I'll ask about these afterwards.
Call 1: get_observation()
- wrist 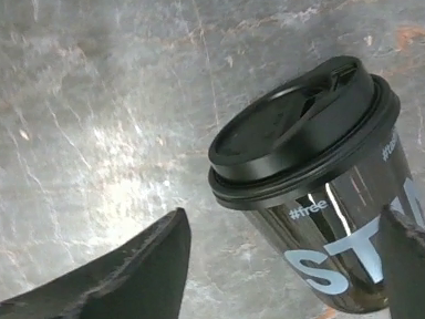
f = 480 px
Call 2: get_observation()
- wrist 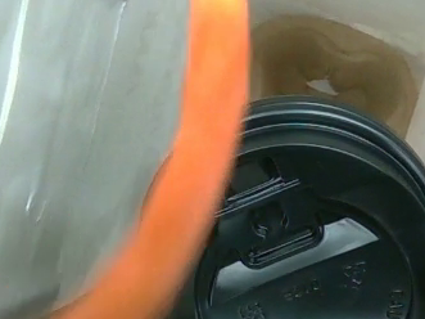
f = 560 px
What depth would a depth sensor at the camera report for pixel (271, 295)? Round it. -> 6 inches
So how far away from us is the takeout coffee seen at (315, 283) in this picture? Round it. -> 6 inches
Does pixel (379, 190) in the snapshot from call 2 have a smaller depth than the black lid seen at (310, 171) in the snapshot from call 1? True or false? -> True
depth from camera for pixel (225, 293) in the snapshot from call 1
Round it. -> 11 inches
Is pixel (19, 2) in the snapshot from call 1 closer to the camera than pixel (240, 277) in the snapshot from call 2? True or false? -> False
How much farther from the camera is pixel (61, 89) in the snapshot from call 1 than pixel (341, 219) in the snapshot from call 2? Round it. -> 5 inches
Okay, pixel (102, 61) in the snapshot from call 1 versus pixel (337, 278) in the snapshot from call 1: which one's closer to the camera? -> Pixel (337, 278) in the snapshot from call 1
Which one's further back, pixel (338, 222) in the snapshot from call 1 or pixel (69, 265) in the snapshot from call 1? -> Pixel (69, 265) in the snapshot from call 1
